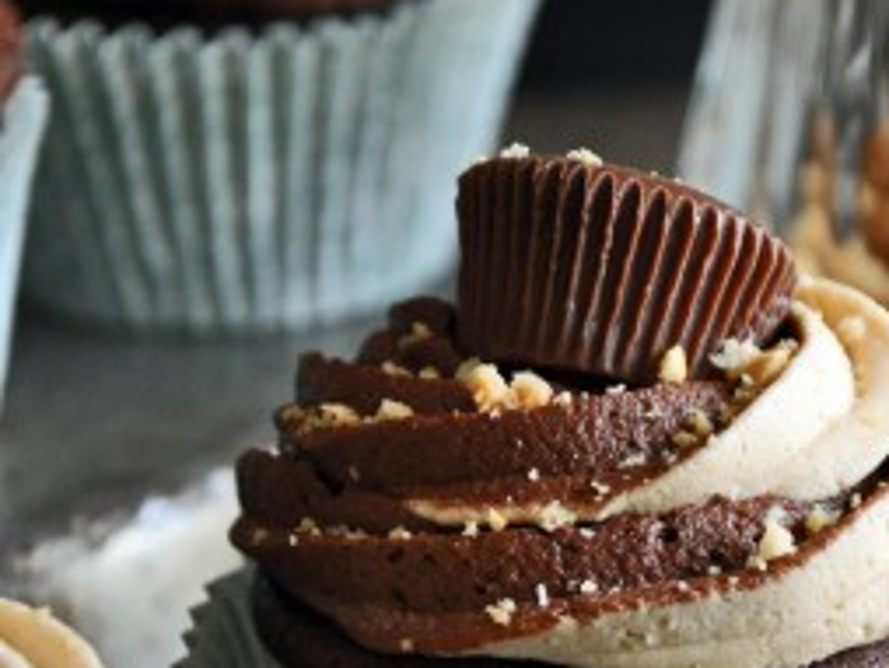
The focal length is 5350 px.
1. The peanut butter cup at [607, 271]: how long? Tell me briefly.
The longest measurement of the peanut butter cup at [607, 271] is around 2.8 cm.
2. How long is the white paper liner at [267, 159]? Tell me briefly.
The real-world length of the white paper liner at [267, 159] comes to approximately 5.6 cm.
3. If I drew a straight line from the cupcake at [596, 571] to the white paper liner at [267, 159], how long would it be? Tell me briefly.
distance from the cupcake at [596, 571] to the white paper liner at [267, 159] is roughly 14.2 cm
